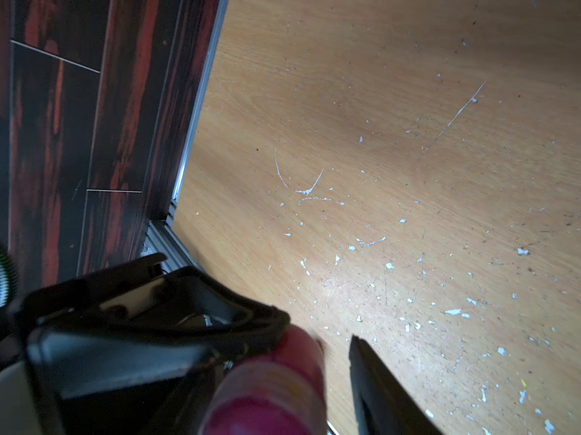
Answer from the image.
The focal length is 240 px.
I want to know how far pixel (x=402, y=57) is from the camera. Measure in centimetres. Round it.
28
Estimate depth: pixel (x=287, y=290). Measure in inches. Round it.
15
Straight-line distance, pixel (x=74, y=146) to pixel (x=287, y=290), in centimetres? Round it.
50
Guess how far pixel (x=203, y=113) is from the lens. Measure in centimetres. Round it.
50
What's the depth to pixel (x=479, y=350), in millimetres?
249
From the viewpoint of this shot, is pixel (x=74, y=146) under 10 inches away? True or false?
False.
